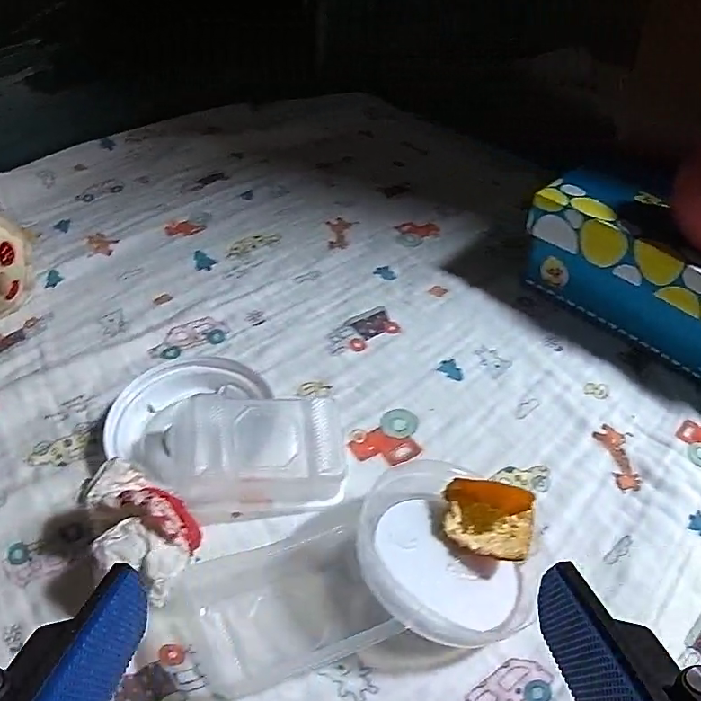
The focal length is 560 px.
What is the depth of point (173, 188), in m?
0.511
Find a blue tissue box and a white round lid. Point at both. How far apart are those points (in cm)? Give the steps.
Blue tissue box: at (607, 249), depth ≈ 33.2 cm
White round lid: at (137, 420), depth ≈ 30.6 cm
Gap in the image plane ≈ 32.0 cm
Depth gap = 33.2 − 30.6 = 2.6 cm
Distance = √(gap in the image plane² + depth gap²) = √(32.0² + 2.6²) = 32.1 cm
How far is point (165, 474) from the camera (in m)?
0.280
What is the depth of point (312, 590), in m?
0.248
